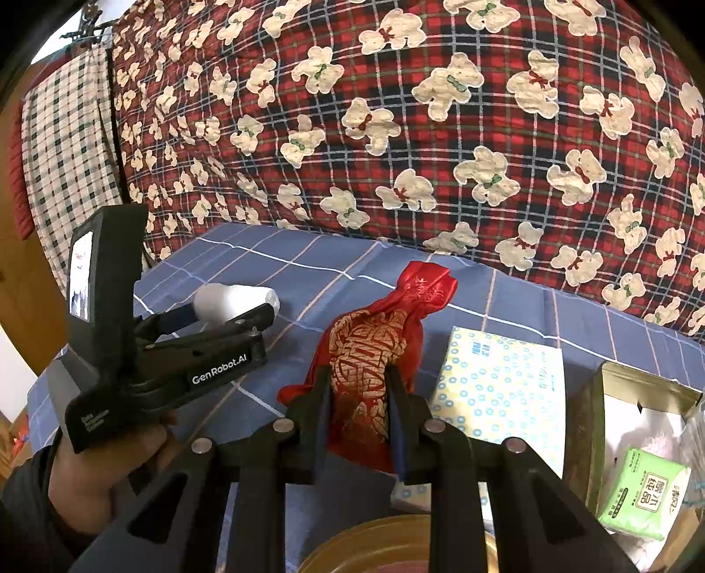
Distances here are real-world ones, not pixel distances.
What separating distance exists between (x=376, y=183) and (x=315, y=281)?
14.8 centimetres

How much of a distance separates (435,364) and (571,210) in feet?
0.796

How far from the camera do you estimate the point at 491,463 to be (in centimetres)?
6.3

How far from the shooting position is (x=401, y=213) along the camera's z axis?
34.1 cm

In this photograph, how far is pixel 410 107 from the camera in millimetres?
234

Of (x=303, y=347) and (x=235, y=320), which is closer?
(x=235, y=320)

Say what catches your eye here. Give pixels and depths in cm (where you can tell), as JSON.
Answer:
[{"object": "box", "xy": [593, 423]}, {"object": "red pouch", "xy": [375, 353], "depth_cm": 11.5}]

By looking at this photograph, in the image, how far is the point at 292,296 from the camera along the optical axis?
1.011 feet

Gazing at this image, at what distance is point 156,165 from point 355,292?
70.2cm

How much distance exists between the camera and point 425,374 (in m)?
0.222

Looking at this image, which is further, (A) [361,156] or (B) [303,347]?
(A) [361,156]

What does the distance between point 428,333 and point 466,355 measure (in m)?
0.089

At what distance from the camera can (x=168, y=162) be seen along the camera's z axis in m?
0.514

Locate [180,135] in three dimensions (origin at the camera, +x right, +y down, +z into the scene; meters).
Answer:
(-0.377, -0.362, 0.406)

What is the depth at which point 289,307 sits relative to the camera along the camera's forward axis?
0.295 m

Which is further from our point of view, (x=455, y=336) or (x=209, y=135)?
(x=209, y=135)

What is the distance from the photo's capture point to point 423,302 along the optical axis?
0.140 metres

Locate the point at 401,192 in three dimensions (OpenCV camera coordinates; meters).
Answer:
(0.057, -0.139, 0.316)
